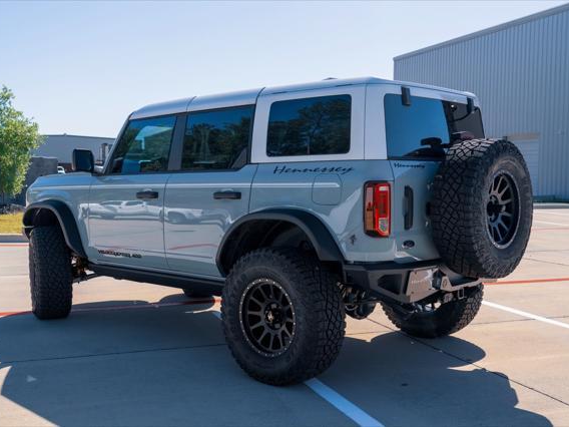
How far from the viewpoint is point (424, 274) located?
424 cm

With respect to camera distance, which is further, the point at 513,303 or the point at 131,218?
the point at 513,303

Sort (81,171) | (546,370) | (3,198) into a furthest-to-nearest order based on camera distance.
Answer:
(3,198) → (81,171) → (546,370)

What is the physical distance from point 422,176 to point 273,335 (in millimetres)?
1461

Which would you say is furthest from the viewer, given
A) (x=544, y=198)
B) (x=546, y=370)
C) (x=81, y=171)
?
(x=544, y=198)

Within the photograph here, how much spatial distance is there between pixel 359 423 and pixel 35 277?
12.4ft

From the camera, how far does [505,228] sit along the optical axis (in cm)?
455

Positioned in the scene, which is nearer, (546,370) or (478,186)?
(478,186)

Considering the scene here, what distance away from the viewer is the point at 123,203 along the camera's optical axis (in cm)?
572

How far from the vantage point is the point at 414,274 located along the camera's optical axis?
4.17 m

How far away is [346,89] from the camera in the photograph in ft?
14.4

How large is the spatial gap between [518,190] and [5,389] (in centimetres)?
372

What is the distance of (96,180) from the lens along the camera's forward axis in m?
6.06

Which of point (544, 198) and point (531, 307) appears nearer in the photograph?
point (531, 307)

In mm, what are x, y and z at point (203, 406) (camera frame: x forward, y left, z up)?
(4062, 501, -1198)

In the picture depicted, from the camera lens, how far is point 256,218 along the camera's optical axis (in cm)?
451

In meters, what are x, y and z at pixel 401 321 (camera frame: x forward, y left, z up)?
(5.91, -1.05, -0.97)

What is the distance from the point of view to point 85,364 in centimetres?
491

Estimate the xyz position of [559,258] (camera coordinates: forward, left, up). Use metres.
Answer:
(11.13, -4.64, -0.75)

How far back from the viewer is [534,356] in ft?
17.3

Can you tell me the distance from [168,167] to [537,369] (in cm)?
330

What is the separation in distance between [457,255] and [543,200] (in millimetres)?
27521

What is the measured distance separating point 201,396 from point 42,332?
2.34 m
